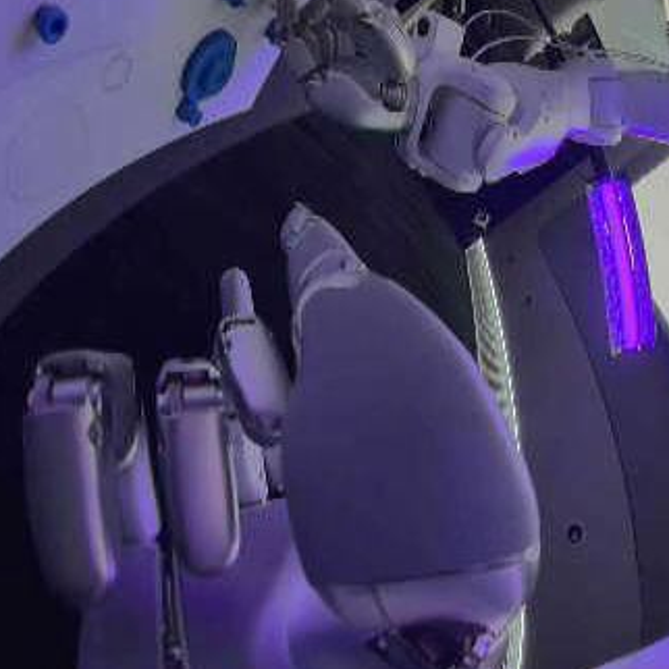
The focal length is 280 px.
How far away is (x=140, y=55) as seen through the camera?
0.126 metres

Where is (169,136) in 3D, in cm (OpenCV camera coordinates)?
(-16.9, -16.7, 23.1)

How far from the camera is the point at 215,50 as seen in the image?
17.9 cm

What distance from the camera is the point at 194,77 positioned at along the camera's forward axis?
185 millimetres

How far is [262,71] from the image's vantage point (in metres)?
0.302

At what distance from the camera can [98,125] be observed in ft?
0.444

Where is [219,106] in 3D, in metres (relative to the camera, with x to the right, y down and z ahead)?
(-0.137, -0.224, 0.280)

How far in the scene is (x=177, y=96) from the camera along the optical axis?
198mm

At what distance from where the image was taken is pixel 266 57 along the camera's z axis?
0.923 ft

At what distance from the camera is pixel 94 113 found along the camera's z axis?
0.406ft

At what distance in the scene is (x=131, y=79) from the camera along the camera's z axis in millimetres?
136
